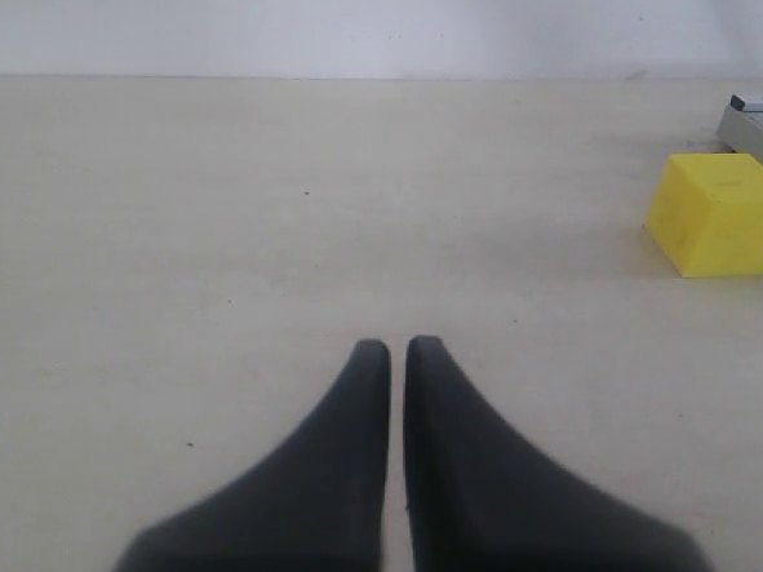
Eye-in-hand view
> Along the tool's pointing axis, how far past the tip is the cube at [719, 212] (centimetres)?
About 27.2 cm
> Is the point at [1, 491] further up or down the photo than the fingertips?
Down
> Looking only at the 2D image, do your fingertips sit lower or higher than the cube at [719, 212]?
Lower
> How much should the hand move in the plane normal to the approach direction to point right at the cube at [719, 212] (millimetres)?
194 mm to the right, 51 mm down
